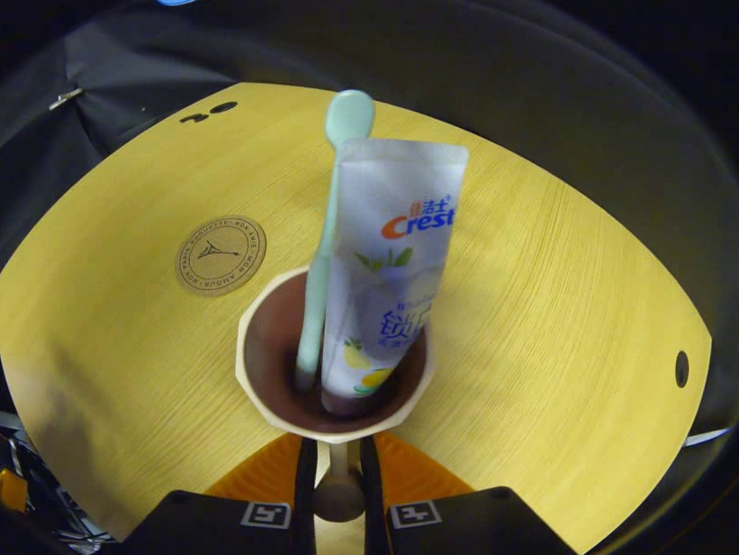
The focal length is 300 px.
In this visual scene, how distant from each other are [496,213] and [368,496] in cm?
27.2

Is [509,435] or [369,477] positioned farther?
[509,435]

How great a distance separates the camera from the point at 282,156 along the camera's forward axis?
303 millimetres

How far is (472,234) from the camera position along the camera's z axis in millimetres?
244

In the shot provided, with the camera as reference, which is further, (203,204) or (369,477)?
(203,204)

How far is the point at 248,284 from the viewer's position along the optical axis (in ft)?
0.710

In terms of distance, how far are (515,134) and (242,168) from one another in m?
0.336

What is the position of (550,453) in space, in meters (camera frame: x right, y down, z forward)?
(0.146, 0.145, 0.149)

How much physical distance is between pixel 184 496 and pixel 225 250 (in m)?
0.225

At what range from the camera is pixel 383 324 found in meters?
0.093

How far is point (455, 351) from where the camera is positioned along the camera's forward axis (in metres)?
0.192

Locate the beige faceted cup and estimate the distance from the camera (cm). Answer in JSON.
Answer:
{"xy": [333, 431], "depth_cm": 9.7}

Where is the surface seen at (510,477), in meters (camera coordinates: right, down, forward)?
(0.109, 0.157, 0.142)

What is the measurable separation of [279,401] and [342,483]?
47 millimetres

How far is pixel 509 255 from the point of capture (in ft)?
0.769

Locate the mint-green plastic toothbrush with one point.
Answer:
[322, 264]

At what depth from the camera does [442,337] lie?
19.7cm

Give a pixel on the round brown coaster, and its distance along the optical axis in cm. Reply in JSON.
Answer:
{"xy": [220, 255], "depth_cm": 23.1}

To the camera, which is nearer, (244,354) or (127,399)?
(244,354)

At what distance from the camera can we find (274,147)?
1.030ft
